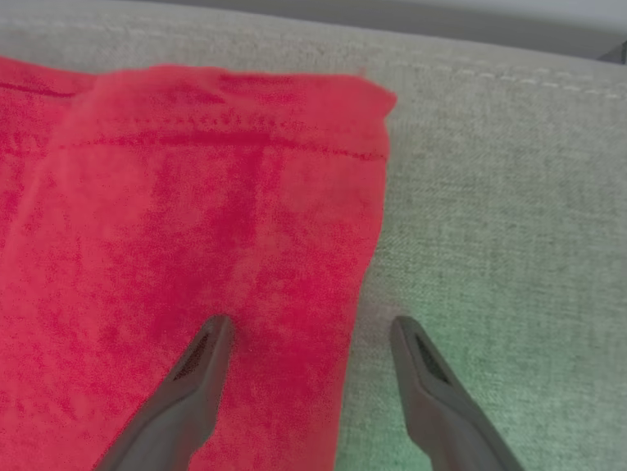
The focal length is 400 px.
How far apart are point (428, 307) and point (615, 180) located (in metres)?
0.072

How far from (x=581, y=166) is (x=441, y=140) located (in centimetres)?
4.5

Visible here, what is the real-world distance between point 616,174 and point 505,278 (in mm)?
48

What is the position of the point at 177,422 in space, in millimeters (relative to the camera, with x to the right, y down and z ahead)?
(-25, 34, 70)

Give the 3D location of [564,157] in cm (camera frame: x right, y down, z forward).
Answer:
(7.9, -2.4, 13.1)

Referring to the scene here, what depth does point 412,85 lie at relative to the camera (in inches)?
5.25

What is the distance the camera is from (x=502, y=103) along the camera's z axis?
0.134 m

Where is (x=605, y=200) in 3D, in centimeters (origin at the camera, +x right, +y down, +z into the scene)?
(9.1, -1.1, 12.8)

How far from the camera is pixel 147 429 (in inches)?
2.62

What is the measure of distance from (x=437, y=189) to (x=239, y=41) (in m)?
0.078

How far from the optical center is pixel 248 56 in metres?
0.136

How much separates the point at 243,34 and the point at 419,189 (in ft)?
0.245

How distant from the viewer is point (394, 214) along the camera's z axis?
4.94 inches

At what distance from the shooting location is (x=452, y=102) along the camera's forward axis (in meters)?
0.132

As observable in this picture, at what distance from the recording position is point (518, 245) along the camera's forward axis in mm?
127

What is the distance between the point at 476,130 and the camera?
132mm

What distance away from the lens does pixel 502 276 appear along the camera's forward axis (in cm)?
12.3
